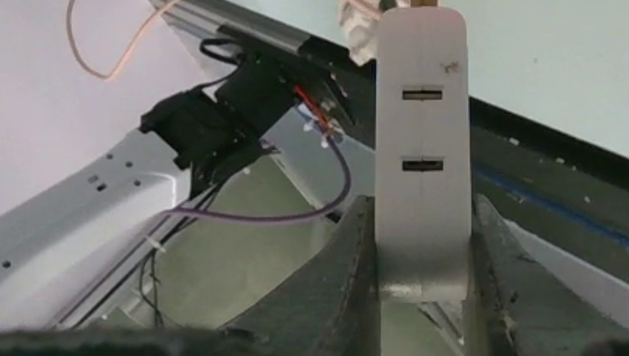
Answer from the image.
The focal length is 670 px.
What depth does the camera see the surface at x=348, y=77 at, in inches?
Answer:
22.1 in.
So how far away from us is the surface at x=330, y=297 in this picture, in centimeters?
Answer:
8.7 cm.
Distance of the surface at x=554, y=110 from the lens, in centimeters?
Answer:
35.8 cm.
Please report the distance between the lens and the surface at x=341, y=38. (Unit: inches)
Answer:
20.2 in.
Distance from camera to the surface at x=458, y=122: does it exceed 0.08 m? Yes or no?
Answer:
Yes.
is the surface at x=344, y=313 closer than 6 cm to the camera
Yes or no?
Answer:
No.
